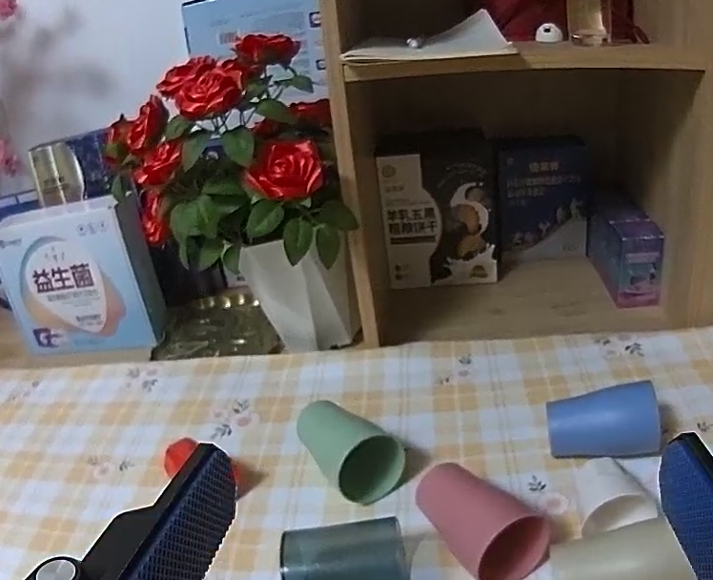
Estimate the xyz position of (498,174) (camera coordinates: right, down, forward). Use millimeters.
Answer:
(219, -183, 893)

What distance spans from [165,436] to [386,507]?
28.9cm

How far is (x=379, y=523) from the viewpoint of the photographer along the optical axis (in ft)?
1.388

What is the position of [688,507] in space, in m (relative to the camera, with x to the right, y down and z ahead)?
(0.059, 0.040, 0.090)

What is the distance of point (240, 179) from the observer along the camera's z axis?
2.108 feet

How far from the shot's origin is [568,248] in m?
0.961

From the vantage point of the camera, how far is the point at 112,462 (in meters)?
0.622

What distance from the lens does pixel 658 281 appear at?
2.543ft

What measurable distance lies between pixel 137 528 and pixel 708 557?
0.312 ft

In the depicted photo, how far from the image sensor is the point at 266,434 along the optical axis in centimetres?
63.7

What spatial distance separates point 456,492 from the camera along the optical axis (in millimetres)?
444

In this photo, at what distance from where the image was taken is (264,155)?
2.022ft

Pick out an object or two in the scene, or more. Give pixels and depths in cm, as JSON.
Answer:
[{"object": "beige cup", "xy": [619, 569], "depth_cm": 35.1}, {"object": "teal cup", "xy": [346, 563], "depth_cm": 40.0}, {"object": "pink cup", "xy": [482, 525], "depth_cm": 40.0}]

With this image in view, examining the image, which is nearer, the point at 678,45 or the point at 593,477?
the point at 593,477

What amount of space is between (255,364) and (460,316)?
11.93 inches

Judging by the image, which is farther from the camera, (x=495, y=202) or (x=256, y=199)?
(x=495, y=202)

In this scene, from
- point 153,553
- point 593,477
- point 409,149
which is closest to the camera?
point 153,553

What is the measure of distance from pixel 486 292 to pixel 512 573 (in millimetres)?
543
